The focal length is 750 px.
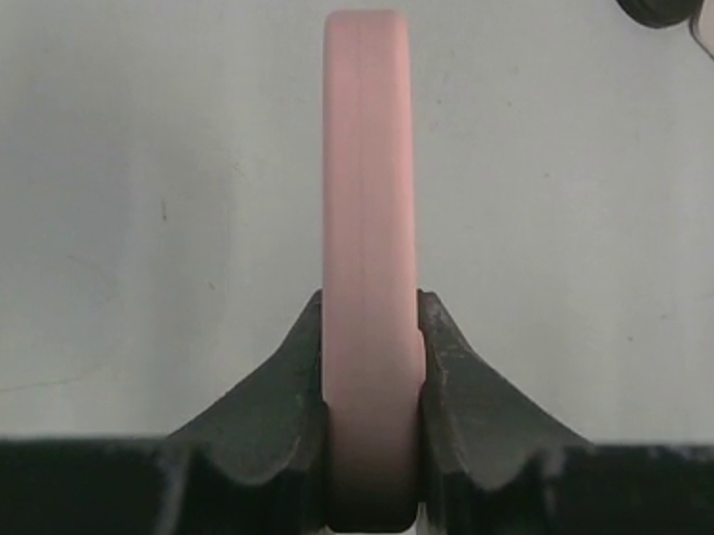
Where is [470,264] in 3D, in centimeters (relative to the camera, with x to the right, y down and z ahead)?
(6.6, -0.2, 43.0)

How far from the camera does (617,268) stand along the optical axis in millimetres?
498

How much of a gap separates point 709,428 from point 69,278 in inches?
18.51

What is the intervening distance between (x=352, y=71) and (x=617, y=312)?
43.6 cm

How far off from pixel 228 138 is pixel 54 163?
0.077m

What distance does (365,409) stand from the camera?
0.097 meters

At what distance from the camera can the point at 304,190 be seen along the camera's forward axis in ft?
1.217

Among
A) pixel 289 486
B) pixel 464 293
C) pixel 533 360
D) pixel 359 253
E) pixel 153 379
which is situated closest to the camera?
pixel 289 486

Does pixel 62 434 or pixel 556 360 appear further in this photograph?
pixel 556 360

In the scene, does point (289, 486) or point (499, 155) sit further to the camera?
point (499, 155)

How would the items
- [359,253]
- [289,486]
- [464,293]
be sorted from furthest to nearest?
1. [464,293]
2. [359,253]
3. [289,486]

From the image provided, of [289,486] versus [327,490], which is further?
[327,490]

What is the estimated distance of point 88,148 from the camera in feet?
1.036

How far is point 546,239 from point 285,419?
397mm

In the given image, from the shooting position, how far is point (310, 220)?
37.3 centimetres

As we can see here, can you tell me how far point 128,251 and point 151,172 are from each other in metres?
0.036

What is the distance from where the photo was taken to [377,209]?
10.1 centimetres

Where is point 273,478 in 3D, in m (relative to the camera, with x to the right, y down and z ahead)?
(-0.007, 0.017, 0.063)

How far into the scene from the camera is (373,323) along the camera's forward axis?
0.324 ft

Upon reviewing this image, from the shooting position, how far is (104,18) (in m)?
0.316

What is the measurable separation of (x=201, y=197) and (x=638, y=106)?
1.062 feet

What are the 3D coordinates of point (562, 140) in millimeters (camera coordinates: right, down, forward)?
(131, -81, 466)

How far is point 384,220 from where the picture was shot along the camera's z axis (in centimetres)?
10.0
